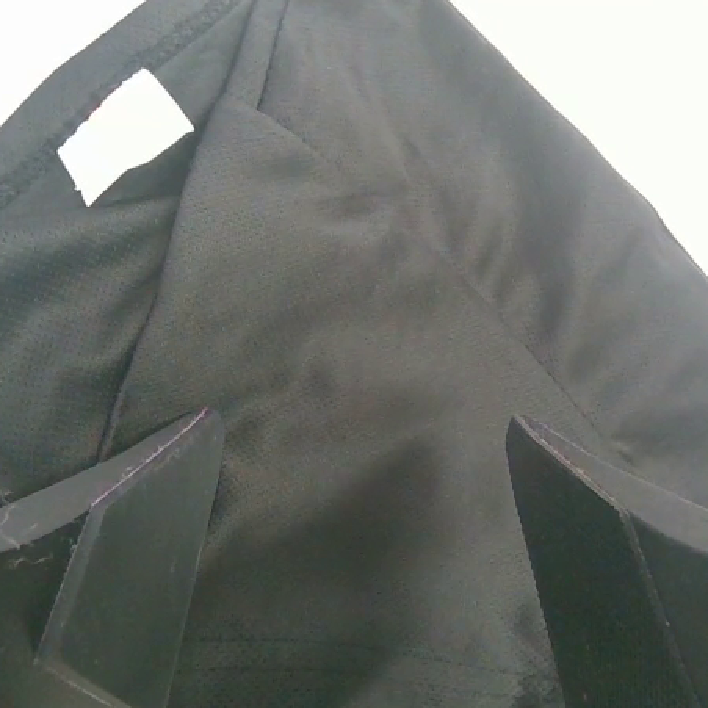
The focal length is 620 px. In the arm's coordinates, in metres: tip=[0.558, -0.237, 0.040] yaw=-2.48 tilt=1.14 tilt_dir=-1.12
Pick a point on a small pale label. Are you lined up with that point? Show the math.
Small pale label: pixel (138, 121)
Spot straight below the gripper: (331, 430)
Gap right in the picture ≈ -0.056 m
Gap up in the picture ≈ 0.076 m
Picture right, in the arm's axes = (cos(yaw), sin(yaw)) = (cos(-2.48), sin(-2.48)) = (-0.789, -0.614)
Picture up, in the arm's axes = (-sin(yaw), cos(yaw)) = (0.614, -0.789)
Move = gap right × picture right + gap up × picture up = -0.056 × (-0.789, -0.614) + 0.076 × (0.614, -0.789) = (0.091, -0.026) m
Goal = tip + move = (0.558, -0.237) + (0.091, -0.026) = (0.649, -0.263) m
Distance to move = √(0.091² + (-0.026)²) = 0.095 m
Lined up (within 0.02 m)? 0.095 ≥ 0.02, so no
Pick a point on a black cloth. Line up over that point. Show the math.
Black cloth: pixel (386, 259)
Spot straight below the gripper: (331, 430)
Gap right in the picture ≈ 0.015 m
Gap up in the picture ≈ 0.050 m
Picture right, in the arm's axes = (cos(yaw), sin(yaw)) = (cos(-2.48), sin(-2.48)) = (-0.789, -0.614)
Picture up, in the arm's axes = (-sin(yaw), cos(yaw)) = (0.614, -0.789)
Move = gap right × picture right + gap up × picture up = 0.015 × (-0.789, -0.614) + 0.050 × (0.614, -0.789) = (0.019, -0.049) m
Goal = tip + move = (0.558, -0.237) + (0.019, -0.049) = (0.577, -0.286) m
Distance to move = √(0.019² + (-0.049)²) = 0.053 m
Lined up already (within 0.02 m)? 0.053 ≥ 0.02, so no
